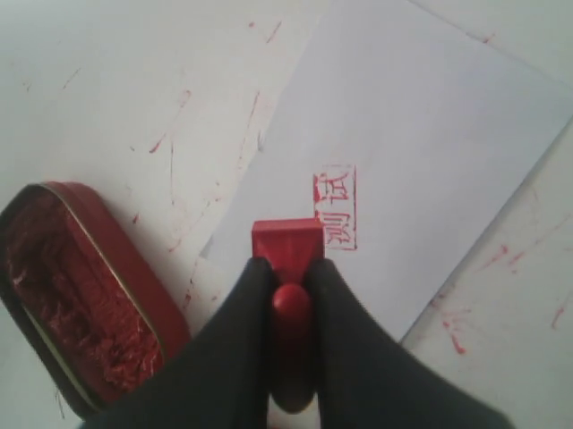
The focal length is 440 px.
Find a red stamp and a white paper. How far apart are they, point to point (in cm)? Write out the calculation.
Red stamp: at (335, 183), depth ≈ 19.9 cm
White paper: at (442, 122), depth ≈ 18.2 cm
Offset across the image ≈ 4.8 cm
Depth offset = 19.9 - 18.2 = 1.7 cm
Distance = √(offset across the image² + depth offset²) = √(4.8² + 1.7²) = 5.1 cm
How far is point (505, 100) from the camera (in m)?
0.173
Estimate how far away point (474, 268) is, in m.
0.181
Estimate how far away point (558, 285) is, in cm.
17.1
